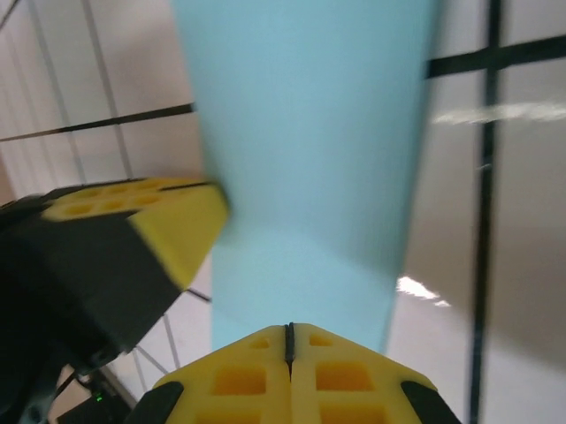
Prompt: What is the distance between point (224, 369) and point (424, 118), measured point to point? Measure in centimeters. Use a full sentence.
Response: The straight-line distance between point (224, 369) and point (424, 118) is 7.2 centimetres.

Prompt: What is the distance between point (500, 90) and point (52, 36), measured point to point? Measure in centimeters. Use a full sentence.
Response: The straight-line distance between point (500, 90) and point (52, 36) is 28.3 centimetres.

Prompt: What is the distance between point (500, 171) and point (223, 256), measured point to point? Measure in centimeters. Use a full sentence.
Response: The straight-line distance between point (500, 171) and point (223, 256) is 12.3 centimetres.

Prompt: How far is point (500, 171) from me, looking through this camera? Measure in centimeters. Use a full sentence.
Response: The distance between the lens and point (500, 171) is 7.6 centimetres.

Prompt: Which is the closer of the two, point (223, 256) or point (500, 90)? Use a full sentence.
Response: Between point (223, 256) and point (500, 90), the one closer to the camera is point (500, 90).

